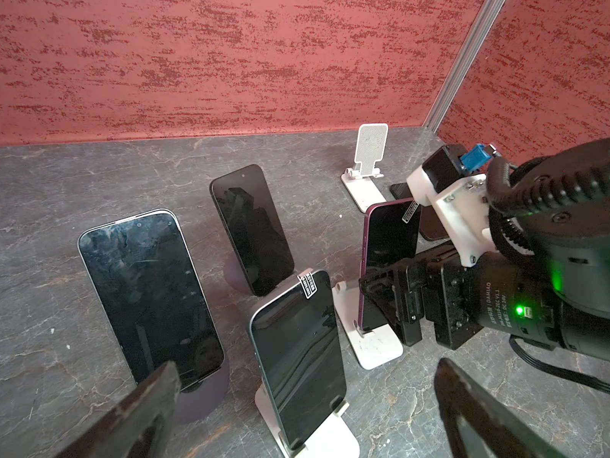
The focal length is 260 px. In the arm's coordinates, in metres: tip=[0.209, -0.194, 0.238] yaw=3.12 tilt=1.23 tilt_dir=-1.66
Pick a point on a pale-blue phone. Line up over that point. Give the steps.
Pale-blue phone: at (296, 348)
Spot straight below the gripper: (265, 448)
Gap right in the image ≈ 0.011 m
Gap up in the image ≈ 0.045 m
Image right, in the arm's axes = (cos(yaw), sin(yaw)) = (cos(3.12), sin(3.12)) = (-1.000, 0.022)
Image up, in the arm's axes = (-sin(yaw), cos(yaw)) = (-0.022, -1.000)
Move = gap right × image right + gap up × image up = 0.011 × (-1.000, 0.022) + 0.045 × (-0.022, -1.000) = (-0.012, -0.045) m
New position = tip + move = (0.209, -0.194) + (-0.012, -0.045) = (0.197, -0.239) m
Length of the move = √((-0.012)² + (-0.045)²) = 0.047 m
Lined up already (within 0.02 m)? 0.047 ≥ 0.02, so no
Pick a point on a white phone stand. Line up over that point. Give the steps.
White phone stand: at (375, 348)
Spot straight below the gripper: (265, 448)
Gap right in the image ≈ 0.132 m
Gap up in the image ≈ 0.095 m
Image right, in the arm's axes = (cos(yaw), sin(yaw)) = (cos(3.12), sin(3.12)) = (-1.000, 0.022)
Image up, in the arm's axes = (-sin(yaw), cos(yaw)) = (-0.022, -1.000)
Move = gap right × image right + gap up × image up = 0.132 × (-1.000, 0.022) + 0.095 × (-0.022, -1.000) = (-0.134, -0.092) m
New position = tip + move = (0.209, -0.194) + (-0.134, -0.092) = (0.075, -0.286) m
Length of the move = √((-0.134)² + (-0.092)²) = 0.163 m
Lined up already (within 0.02 m)? 0.163 ≥ 0.02, so no
